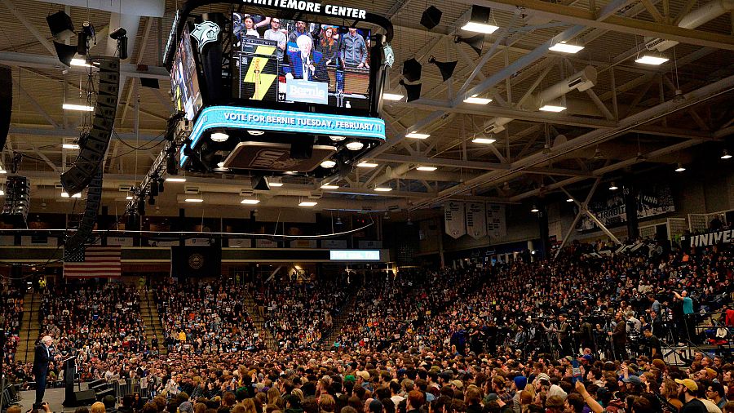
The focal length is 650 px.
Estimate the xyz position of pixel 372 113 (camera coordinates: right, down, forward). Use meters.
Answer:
(0.07, -1.15, 8.09)

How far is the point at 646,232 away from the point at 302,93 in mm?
24726

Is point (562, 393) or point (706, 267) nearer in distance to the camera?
point (562, 393)

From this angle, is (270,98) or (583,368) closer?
(270,98)

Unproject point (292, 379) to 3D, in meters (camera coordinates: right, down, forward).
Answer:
(-1.33, 3.06, 11.62)

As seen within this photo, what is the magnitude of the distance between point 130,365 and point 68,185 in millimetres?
14206

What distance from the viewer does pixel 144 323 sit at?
1357 inches

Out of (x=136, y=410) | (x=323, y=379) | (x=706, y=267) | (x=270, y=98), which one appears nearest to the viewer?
(x=270, y=98)

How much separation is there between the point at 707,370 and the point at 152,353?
78.9 feet

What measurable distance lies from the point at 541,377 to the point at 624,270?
16753 millimetres

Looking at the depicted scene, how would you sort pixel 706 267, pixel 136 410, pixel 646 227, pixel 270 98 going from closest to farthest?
1. pixel 270 98
2. pixel 136 410
3. pixel 706 267
4. pixel 646 227

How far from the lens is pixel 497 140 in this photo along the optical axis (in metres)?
24.1

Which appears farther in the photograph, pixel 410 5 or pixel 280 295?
pixel 280 295

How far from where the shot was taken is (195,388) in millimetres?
14188

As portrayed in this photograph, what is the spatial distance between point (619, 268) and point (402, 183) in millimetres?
11059

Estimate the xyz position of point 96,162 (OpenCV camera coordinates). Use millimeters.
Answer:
(-3639, -598, 8805)

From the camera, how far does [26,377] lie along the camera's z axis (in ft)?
76.3

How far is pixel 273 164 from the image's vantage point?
8664 millimetres

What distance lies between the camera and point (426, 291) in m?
37.2

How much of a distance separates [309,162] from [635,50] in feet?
34.5

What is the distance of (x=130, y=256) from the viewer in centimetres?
3606

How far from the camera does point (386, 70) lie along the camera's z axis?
26.9ft

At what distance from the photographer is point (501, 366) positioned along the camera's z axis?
1327 centimetres
